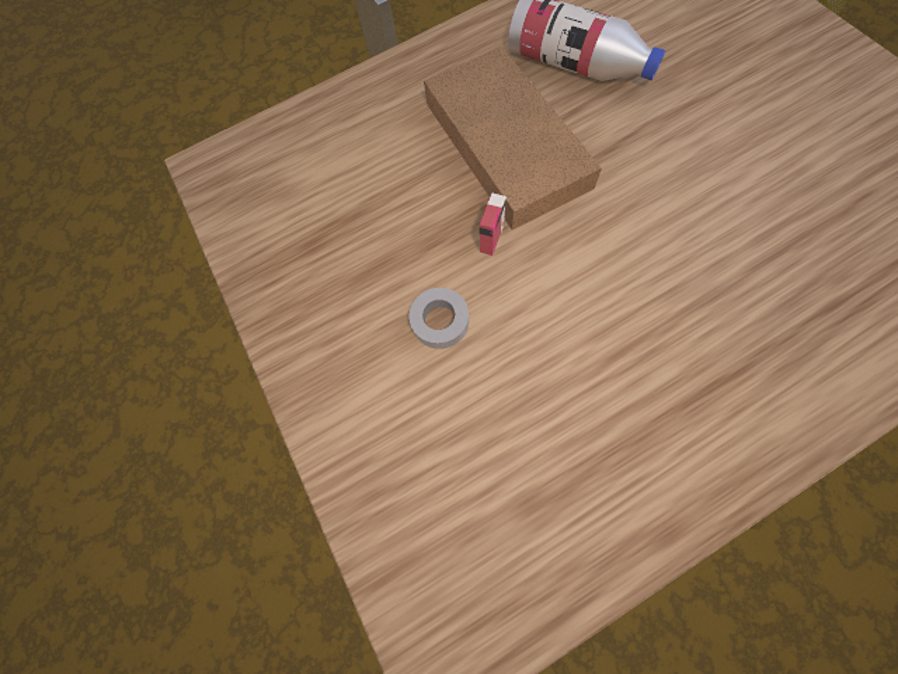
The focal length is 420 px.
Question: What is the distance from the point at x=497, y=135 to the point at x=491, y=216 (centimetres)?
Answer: roughly 11.7 cm

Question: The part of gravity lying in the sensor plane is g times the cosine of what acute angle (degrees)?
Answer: roughly 70°

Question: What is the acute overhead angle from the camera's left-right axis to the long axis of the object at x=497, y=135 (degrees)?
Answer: roughly 63°

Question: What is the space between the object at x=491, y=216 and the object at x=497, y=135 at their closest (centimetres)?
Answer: roughly 0.5 cm

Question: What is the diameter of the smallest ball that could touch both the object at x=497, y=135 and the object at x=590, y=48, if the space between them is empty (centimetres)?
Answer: roughly 1.7 cm

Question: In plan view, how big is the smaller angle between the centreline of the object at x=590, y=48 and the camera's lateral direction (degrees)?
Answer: roughly 30°

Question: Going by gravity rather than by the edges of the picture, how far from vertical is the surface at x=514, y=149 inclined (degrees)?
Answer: roughly 90°

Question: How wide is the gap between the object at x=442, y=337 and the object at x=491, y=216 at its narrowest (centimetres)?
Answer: roughly 5.9 cm

